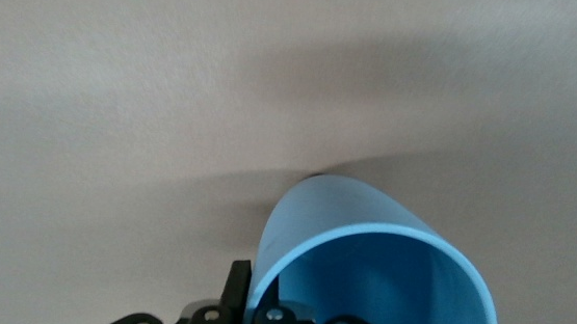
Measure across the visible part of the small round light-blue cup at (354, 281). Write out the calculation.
Physical span ≈ 6.9 cm
Opposite edges: (252, 283), (482, 280)
Apparent span = sqrt((482 - 252)^2 + (283 - 280)^2) = 230 px
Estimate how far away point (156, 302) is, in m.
0.236
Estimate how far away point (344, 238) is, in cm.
22.6
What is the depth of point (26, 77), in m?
0.210
